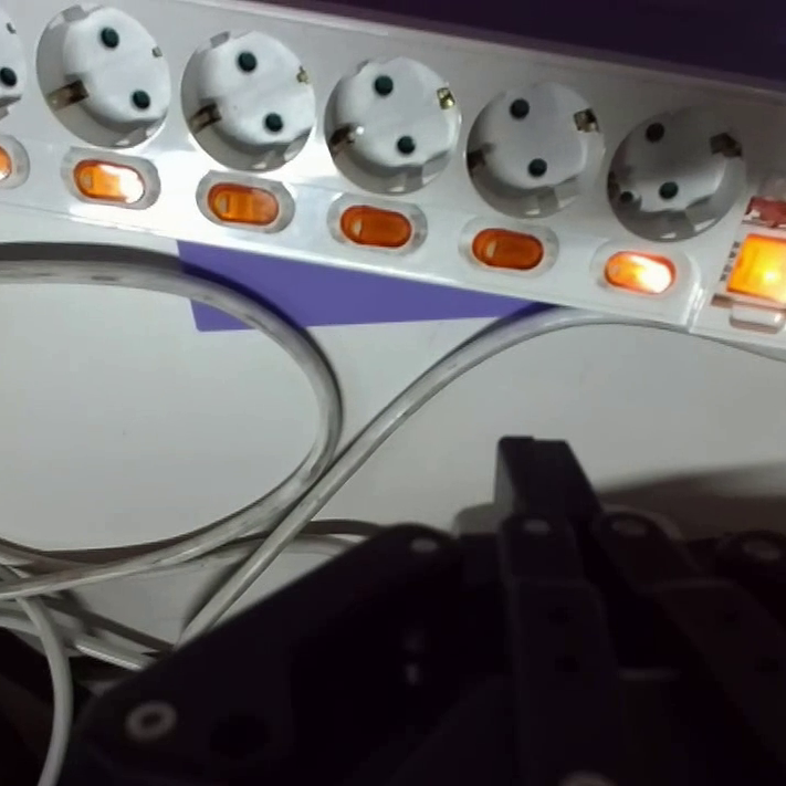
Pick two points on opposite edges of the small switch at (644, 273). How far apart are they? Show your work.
Actual span ≈ 2.3 cm
Endpoints: (604, 267), (675, 278)
Span in pixels = √((675 - 604)² + (278 - 267)²) = 72 px
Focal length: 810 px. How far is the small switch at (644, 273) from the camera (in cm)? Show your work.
Depth = focal length · actual span / span in pixels = 810 · 2.3 / 72 = 25.9 cm
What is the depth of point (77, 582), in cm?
37.4
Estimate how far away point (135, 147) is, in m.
0.244
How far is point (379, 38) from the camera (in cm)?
22.3
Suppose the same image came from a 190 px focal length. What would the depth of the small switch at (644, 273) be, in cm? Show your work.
Depth = focal length · actual span / span in pixels = 190 · 2.3 / 72 = 6.1 cm
